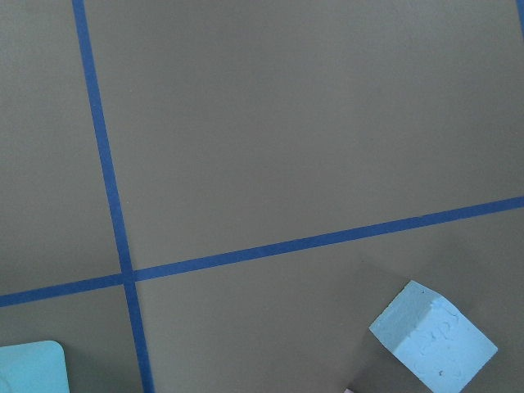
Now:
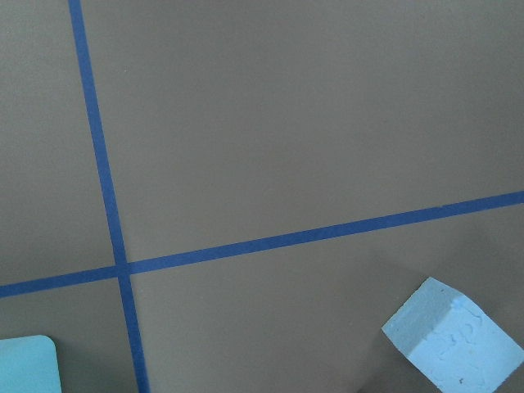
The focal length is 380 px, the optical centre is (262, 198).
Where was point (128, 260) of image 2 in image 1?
[133, 268]
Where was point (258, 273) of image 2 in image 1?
[256, 278]
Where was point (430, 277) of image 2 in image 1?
[412, 281]
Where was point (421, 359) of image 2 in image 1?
[405, 354]
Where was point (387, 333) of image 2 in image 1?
[374, 332]
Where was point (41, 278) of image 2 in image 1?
[49, 286]
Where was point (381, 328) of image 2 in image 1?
[369, 328]
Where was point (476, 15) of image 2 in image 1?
[452, 43]
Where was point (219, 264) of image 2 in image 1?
[219, 271]
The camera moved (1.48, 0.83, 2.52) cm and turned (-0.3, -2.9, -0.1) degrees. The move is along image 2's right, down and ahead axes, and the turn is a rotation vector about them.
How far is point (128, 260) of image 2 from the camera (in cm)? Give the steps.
Match in image 1: (133, 268)
Lens distortion: small
Corrected for the turn = (133, 268) rotated by (0.3, 2.9, 0.1) degrees = (154, 265)
Shift in x = 154 - 128 = 26 px
Pixels from centre = 154 - 262 = -108 px
Depth = (focal length * move right - pixels from centre * move ahead) / shift = (380 * 1.48 - (-108) * 2.52) / 26 = (562.4 - (-272.16)) / 26 = 834.56 / 26 = 32.1 cm
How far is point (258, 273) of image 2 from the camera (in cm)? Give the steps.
Match in image 1: (256, 278)
Lens distortion: small
Corrected for the turn = (256, 278) rotated by (0.3, 2.9, 0.1) degrees = (275, 276)
Shift in x = 275 - 258 = 17 px
Pixels from centre = 275 - 262 = 13 px
Depth = (focal length * move right - pixels from centre * move ahead) / shift = (380 * 1.48 - 13 * 2.52) / 17 = (562.4 - 32.76) / 17 = 529.64 / 17 = 31.2 cm
